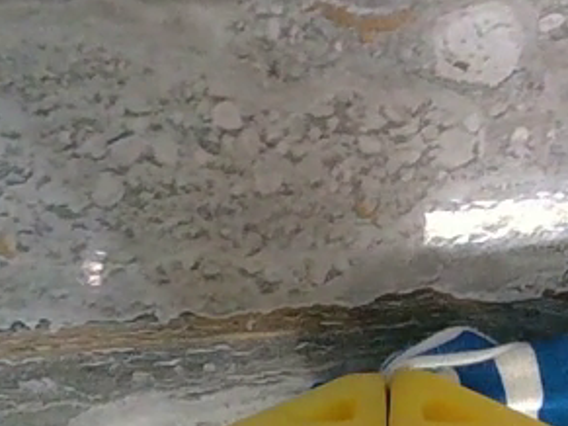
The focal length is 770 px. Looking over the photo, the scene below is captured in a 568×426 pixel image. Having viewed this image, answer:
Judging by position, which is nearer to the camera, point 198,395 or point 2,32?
point 2,32

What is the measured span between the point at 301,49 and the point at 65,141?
1.08 inches

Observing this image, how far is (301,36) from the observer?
81mm

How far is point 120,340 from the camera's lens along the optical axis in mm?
101

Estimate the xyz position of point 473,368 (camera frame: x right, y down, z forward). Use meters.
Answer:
(0.024, 0.020, 0.098)

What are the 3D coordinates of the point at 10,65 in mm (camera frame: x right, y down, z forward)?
(-28, -15, 80)

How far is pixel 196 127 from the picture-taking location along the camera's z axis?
0.09 meters

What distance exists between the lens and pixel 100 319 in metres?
0.10

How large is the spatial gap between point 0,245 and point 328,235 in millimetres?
38

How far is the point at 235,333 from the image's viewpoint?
4.04 inches

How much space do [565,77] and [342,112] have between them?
27 millimetres

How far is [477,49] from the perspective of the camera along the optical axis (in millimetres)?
84

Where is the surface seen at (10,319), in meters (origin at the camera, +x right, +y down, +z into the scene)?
(-0.032, 0.012, 0.098)

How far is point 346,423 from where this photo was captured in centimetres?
7.9

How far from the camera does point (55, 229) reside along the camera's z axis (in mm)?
92

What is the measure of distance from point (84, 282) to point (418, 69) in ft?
0.15

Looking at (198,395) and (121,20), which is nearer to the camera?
(121,20)

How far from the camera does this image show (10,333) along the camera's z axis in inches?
3.90
